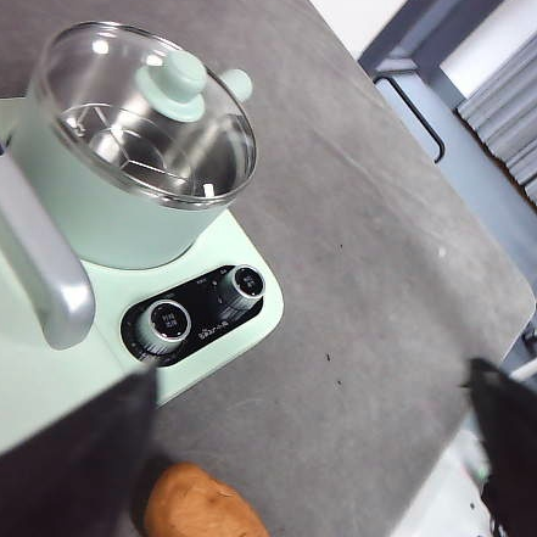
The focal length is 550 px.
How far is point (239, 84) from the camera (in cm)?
51.2
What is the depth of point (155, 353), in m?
0.382
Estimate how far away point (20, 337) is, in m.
0.303
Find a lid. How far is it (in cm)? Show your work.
Location: (160, 126)
Endpoints: (35, 69), (254, 160)
Size in the image = sqrt((254 - 35)**2 + (160 - 69)**2) = 237 px
True size ~ 15.8 cm
Depth = focal length * true size / size in the image = 550 * 15.8 / 237 = 36.7 cm
